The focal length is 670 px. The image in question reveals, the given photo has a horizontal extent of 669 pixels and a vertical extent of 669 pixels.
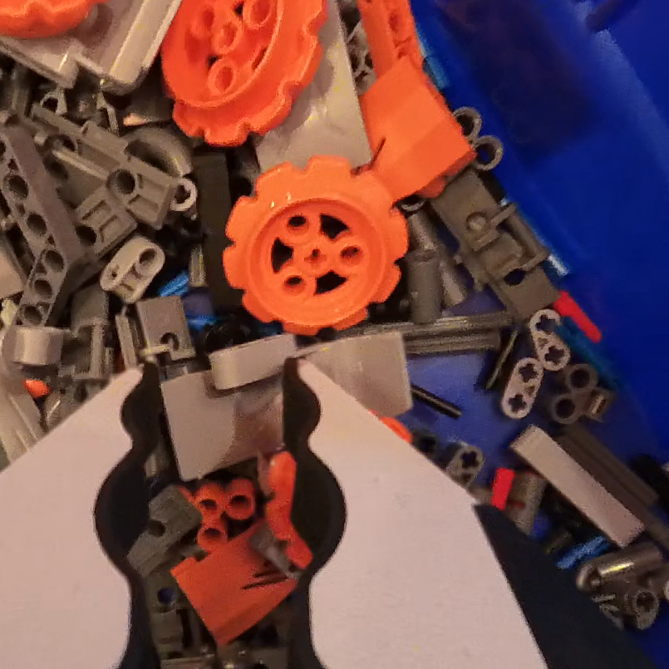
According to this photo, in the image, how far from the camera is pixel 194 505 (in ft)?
0.489

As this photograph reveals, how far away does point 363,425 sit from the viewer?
11.2 centimetres

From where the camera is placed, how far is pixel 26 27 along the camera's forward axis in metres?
0.133

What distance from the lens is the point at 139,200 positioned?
0.150 meters

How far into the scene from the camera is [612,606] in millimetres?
171

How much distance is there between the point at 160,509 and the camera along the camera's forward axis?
14.9 cm
